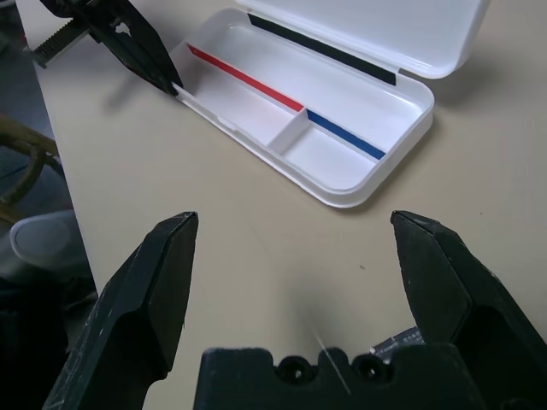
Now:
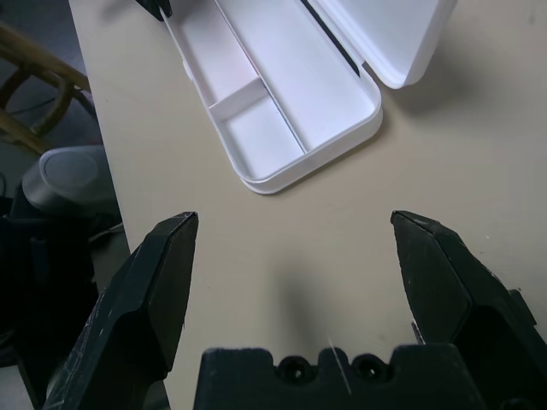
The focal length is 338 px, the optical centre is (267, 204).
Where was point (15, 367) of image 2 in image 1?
out of view
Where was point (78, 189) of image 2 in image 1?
[50, 256]
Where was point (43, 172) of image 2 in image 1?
[13, 242]
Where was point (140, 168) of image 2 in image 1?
[109, 231]
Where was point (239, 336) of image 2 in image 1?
hidden
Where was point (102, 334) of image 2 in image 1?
on the gripper
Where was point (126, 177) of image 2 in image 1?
[96, 240]
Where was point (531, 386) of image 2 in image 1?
on the gripper
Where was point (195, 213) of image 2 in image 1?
on the gripper
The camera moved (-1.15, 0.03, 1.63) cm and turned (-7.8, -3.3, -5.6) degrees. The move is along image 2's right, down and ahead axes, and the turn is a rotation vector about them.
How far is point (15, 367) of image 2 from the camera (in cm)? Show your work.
Same point in image 1: out of view, so can't triangulate
Estimated depth ≈ 31.3 cm
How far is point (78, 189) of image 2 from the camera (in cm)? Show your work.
Same point in image 1: (50, 256)
Lens distortion: small
Corrected for the turn = (50, 256) rotated by (7.8, 3.3, 5.6) degrees = (76, 189)
Parallax in x = 76 − 78 = -2 px, too small to triangulate
Estimated depth ≈ 39.3 cm
